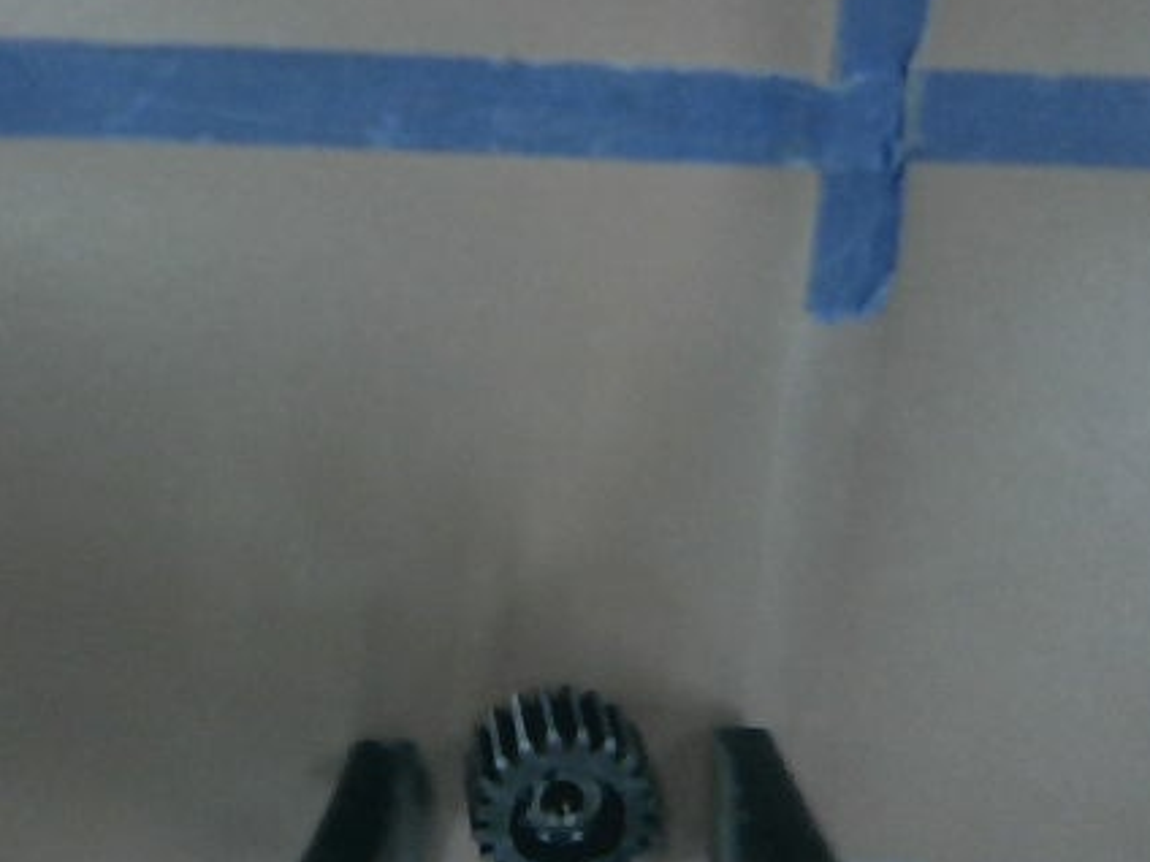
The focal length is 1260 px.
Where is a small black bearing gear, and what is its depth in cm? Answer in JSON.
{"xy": [557, 773], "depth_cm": 14.6}
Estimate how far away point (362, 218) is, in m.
0.135
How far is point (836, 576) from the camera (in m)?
0.150
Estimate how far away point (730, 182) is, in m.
0.137
